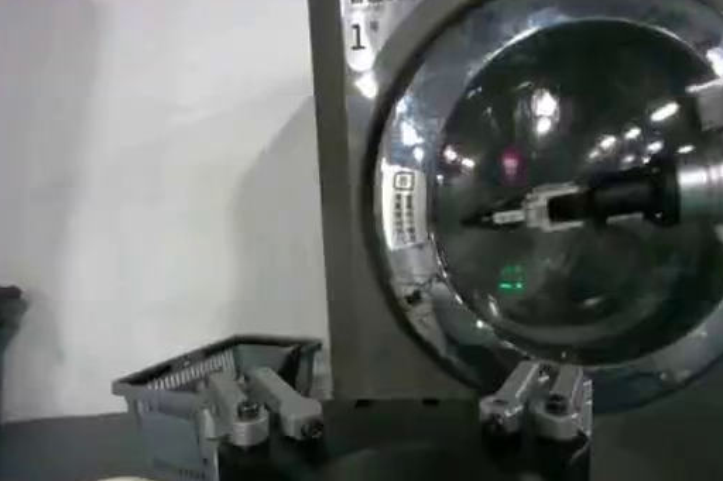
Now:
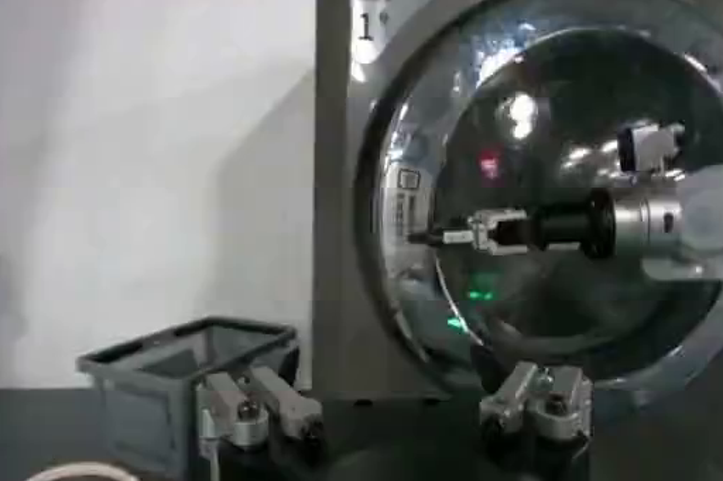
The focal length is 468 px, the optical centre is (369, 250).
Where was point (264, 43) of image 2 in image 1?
[269, 65]
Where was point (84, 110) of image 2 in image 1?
[104, 146]
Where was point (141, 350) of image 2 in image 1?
[172, 371]
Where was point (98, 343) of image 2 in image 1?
[133, 369]
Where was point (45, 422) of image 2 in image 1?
[86, 447]
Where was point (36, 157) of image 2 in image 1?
[63, 194]
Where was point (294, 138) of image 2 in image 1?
[305, 154]
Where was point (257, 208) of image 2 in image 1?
[274, 225]
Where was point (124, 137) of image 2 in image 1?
[144, 168]
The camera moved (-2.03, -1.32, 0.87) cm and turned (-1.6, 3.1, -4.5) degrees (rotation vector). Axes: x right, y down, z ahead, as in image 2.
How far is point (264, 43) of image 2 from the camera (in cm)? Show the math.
Same point in image 1: (269, 65)
Lens distortion: small
Without the rotation = (269, 65) rotated by (1.6, -3.1, 4.5) degrees = (257, 39)
Parallax in x = 257 − 264 = -7 px, too small to triangulate
Depth ≈ 114.8 cm
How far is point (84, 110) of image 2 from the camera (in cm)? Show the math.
Same point in image 1: (104, 146)
Lens distortion: small
Without the rotation = (104, 146) rotated by (1.6, -3.1, 4.5) degrees = (77, 106)
Parallax in x = 77 − 84 = -7 px, too small to triangulate
Depth ≈ 121.2 cm
